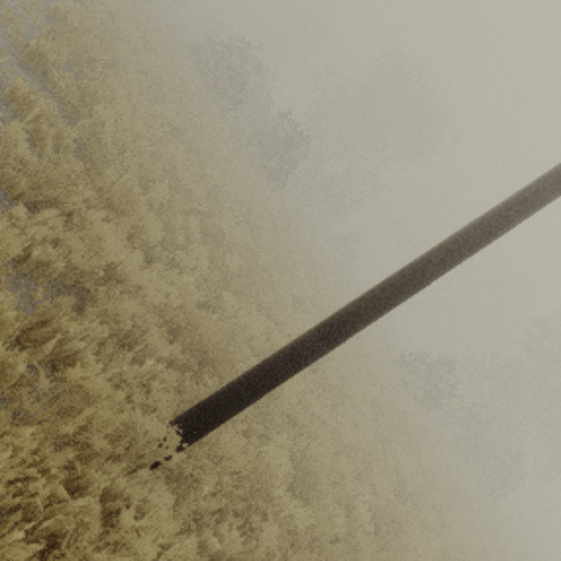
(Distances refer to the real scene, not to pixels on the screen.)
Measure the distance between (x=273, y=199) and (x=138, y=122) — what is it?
13745mm

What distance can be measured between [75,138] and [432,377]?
72.3 feet

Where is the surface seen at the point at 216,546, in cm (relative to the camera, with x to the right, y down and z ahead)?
(-52, 238, 613)

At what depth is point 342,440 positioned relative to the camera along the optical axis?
35.6 feet

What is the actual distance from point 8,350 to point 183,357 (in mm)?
3171

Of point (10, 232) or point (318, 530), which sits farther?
point (318, 530)

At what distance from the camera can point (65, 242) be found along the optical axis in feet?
21.5

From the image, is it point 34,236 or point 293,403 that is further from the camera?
point 293,403

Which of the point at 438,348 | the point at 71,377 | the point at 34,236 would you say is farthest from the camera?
the point at 438,348

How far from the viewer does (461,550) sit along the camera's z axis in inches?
605

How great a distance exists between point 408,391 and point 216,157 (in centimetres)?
1491

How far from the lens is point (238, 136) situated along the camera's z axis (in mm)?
29982

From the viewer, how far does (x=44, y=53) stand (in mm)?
9986

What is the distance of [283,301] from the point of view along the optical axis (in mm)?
15723

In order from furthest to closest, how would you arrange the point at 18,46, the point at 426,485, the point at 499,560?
the point at 499,560
the point at 426,485
the point at 18,46

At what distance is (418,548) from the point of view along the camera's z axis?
1270 cm

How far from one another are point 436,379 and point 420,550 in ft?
52.8

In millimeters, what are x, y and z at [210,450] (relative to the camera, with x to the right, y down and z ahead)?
(-695, 1799, 7211)

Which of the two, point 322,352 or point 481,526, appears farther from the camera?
point 481,526
